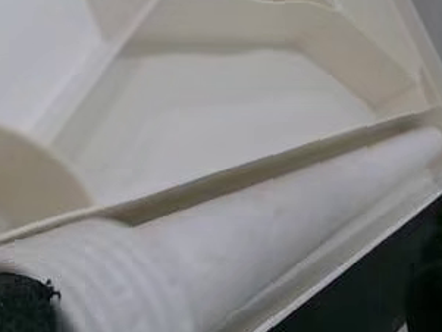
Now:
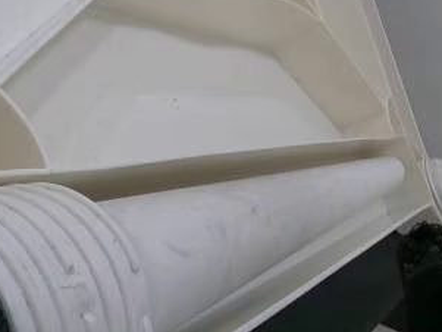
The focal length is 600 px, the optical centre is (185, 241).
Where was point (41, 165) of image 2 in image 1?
[90, 204]
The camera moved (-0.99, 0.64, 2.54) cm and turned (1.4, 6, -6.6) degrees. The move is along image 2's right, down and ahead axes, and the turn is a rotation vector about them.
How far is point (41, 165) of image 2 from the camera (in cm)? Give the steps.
Same point in image 1: (90, 204)
Lens distortion: small
Without the rotation = (90, 204) rotated by (-1.4, -6, 6.6) degrees = (29, 203)
Shift in y = 203 − 165 = 38 px
Pixels from centre = 203 − 241 = -38 px
Depth = (focal length × move down − pixels from centre × move ahead) / shift = (600 × 0.64 − (-38) × 2.54) / 38 = (384 − (-96.52)) / 38 = 480.52 / 38 = 12.6 cm
